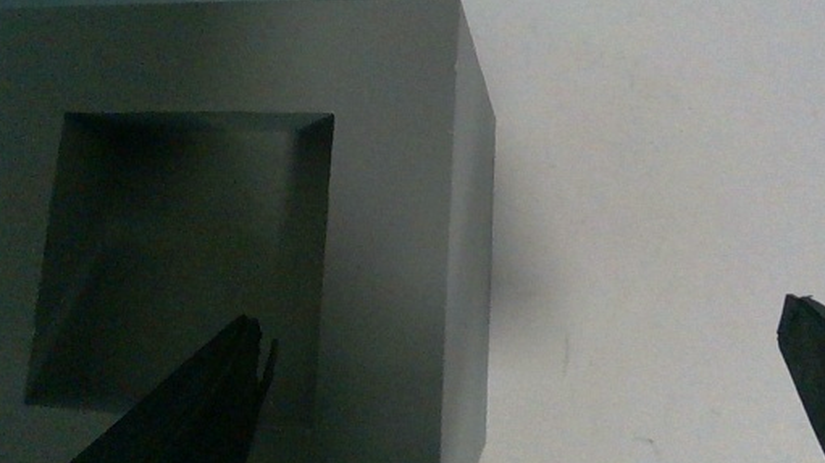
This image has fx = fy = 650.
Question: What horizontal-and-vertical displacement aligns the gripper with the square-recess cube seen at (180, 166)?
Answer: left 5.8 cm; up 1.0 cm

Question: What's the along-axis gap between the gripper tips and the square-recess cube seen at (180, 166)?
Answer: 3.2 cm

